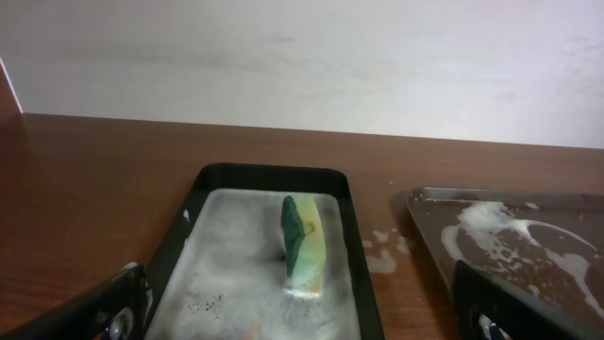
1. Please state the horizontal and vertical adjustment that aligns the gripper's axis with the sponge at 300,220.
Move 0.002 m left and 0.109 m down.
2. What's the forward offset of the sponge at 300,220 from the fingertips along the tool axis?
About 0.185 m, forward only.
